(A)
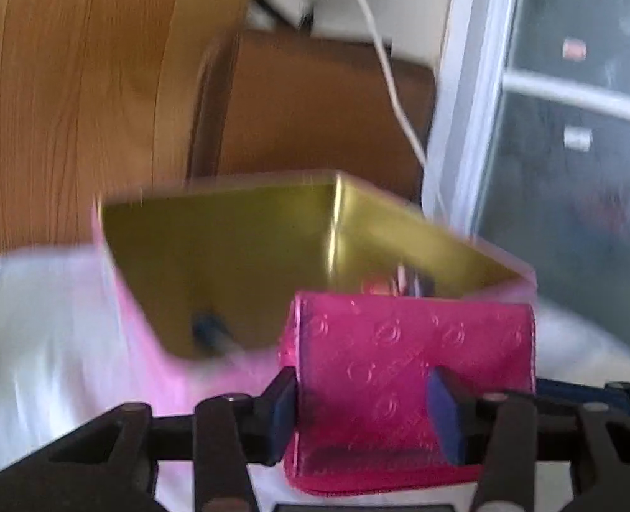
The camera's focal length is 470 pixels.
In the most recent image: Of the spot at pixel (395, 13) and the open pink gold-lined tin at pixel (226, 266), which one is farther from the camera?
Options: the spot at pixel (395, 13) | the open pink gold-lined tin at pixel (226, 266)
the spot at pixel (395, 13)

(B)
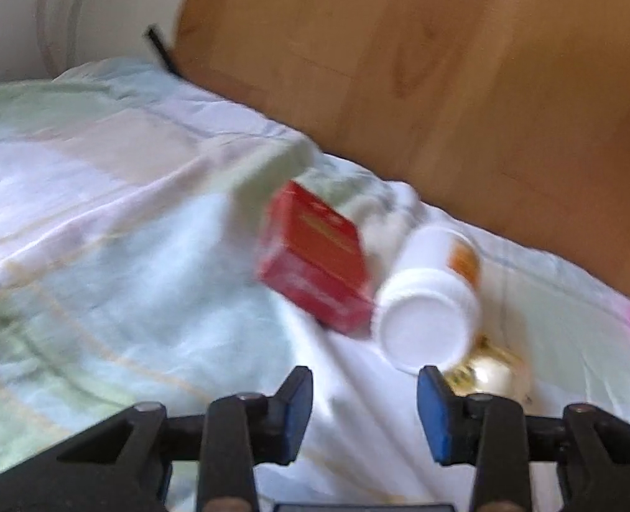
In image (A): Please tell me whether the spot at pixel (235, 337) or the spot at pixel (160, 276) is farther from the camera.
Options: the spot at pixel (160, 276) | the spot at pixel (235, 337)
the spot at pixel (160, 276)

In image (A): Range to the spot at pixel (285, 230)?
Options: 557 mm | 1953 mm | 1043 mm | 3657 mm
557 mm

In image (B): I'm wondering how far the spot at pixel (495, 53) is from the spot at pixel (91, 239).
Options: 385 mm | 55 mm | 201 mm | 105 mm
385 mm

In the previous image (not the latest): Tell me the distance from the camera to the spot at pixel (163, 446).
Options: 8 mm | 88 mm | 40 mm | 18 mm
88 mm

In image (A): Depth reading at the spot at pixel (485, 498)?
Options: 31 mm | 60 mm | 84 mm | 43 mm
60 mm

